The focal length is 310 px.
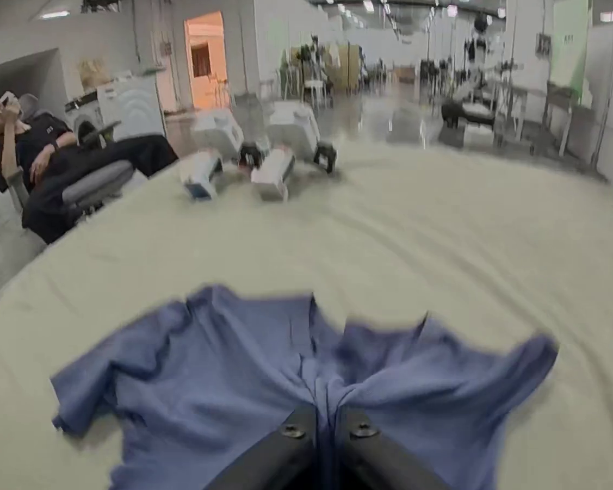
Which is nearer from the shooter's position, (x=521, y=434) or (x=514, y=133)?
(x=521, y=434)

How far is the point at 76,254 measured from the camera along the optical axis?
1.686ft

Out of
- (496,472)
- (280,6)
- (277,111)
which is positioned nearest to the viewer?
(496,472)

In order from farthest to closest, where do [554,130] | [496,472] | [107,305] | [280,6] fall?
1. [280,6]
2. [554,130]
3. [107,305]
4. [496,472]

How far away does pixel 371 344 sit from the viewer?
0.921ft

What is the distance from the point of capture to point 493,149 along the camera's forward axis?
2852 millimetres

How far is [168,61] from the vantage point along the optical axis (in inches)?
232.85

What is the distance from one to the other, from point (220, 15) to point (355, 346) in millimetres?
7609

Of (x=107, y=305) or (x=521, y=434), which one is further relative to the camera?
(x=107, y=305)

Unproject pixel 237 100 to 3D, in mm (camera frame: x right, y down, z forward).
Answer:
(-1536, -3193, 6293)

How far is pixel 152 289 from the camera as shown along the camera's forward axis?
1.315ft

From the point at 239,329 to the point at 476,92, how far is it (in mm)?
4345

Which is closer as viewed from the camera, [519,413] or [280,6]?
[519,413]

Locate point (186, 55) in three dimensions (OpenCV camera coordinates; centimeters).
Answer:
(-275.6, -432.8, 587.0)

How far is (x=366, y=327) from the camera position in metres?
0.31

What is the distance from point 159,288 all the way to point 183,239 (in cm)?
13.5

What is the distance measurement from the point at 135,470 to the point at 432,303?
0.35m

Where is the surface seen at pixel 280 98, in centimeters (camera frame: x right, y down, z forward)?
(-58.7, -312.2, 610.4)

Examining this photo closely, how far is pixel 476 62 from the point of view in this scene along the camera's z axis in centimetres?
291.5

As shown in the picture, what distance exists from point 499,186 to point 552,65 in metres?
4.12

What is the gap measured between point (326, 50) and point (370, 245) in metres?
6.97

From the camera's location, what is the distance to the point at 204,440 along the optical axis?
19.4cm

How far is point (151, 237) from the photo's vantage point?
1.761ft
